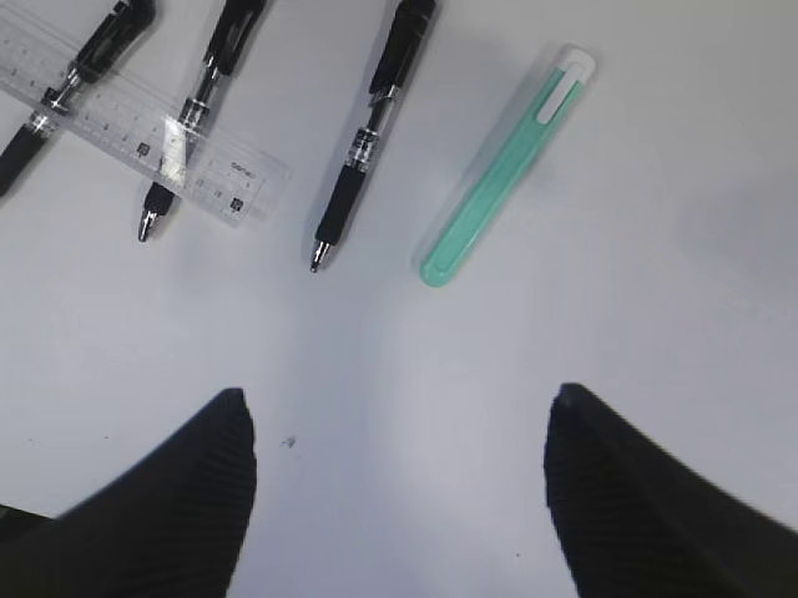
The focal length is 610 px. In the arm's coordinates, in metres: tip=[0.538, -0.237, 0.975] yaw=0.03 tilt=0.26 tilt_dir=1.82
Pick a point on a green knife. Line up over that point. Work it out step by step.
Green knife: at (505, 170)
Spot straight below the gripper: (409, 261)
Error right in the image ≈ 0.045 m
Error up in the image ≈ 0.045 m
Image right, in the arm's axes = (cos(yaw), sin(yaw)) = (cos(0.03), sin(0.03)) = (1.000, 0.030)
Image up, in the arm's axes = (-sin(yaw), cos(yaw)) = (-0.030, 1.000)
Move = error right × image right + error up × image up = 0.045 × (1.000, 0.030) + 0.045 × (-0.030, 1.000) = (0.044, 0.046) m
New position = tip + move = (0.538, -0.237) + (0.044, 0.046) = (0.582, -0.191) m
Length of the move = √(0.044² + 0.046²) = 0.064 m
Lined up before the move (within 0.02 m)? 0.064 ≥ 0.02, so no
